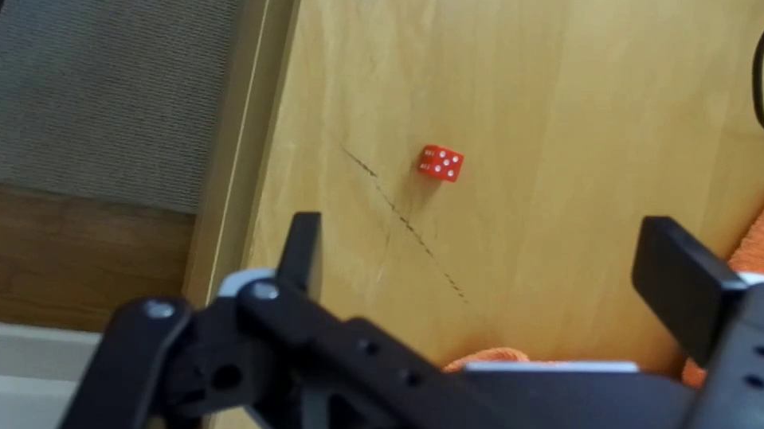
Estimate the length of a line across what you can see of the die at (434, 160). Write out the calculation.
Real span ≈ 2.1 cm
Endpoints: (420, 156), (460, 170)
Apparent span = √((460 − 420)² + (170 − 156)²) = 42 px
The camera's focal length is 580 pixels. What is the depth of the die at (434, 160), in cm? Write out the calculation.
Depth = focal length × real span ÷ apparent span = 580 × 2.1 ÷ 42 = 29.0 cm
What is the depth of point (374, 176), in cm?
29.6
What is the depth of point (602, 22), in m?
0.328
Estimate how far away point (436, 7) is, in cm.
29.8
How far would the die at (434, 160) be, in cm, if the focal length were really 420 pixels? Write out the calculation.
Depth = focal length × real span ÷ apparent span = 420 × 2.1 ÷ 42 = 21.0 cm
